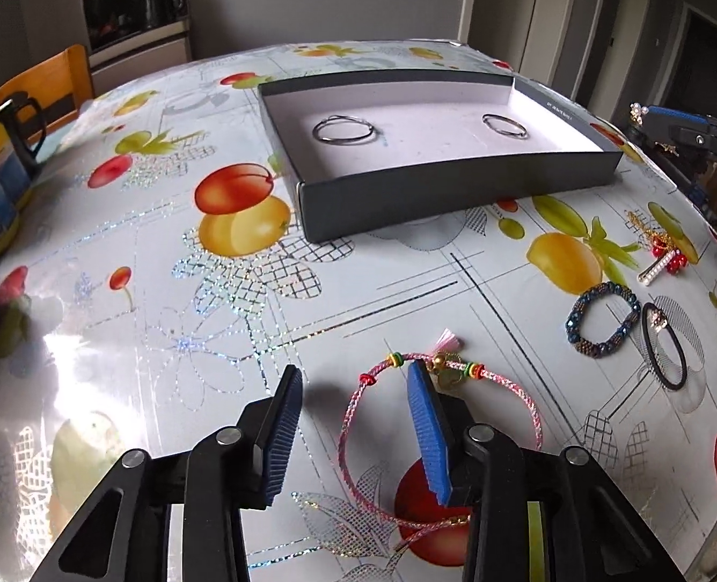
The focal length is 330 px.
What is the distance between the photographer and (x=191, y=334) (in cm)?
14.2

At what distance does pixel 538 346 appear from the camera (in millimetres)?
145

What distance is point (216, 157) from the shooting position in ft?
0.764

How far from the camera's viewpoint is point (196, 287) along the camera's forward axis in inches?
6.22

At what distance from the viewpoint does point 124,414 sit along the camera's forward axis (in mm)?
115

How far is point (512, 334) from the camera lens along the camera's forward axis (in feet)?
0.486

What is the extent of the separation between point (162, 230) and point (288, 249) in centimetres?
9.0

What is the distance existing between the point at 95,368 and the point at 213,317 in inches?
2.87

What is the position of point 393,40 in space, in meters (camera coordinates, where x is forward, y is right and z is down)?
(0.523, 0.071, -0.504)

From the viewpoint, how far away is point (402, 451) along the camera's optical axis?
116 millimetres

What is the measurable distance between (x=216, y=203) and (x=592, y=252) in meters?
0.259

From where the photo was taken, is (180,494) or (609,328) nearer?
(180,494)

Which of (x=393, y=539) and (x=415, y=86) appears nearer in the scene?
(x=393, y=539)

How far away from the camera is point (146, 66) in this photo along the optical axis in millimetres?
659

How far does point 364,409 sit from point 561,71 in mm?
2617

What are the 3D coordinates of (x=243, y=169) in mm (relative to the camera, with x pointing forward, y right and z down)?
(222, -85, -89)

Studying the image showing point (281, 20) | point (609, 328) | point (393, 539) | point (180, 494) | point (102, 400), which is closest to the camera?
point (180, 494)

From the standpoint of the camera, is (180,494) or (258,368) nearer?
(180,494)

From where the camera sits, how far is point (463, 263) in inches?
6.84

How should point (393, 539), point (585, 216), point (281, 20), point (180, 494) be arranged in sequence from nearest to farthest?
point (180, 494) → point (393, 539) → point (585, 216) → point (281, 20)

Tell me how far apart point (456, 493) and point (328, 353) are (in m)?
0.086

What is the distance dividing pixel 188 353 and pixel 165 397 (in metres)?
0.024

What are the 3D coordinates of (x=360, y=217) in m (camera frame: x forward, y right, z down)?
(0.173, 0.001, -0.039)
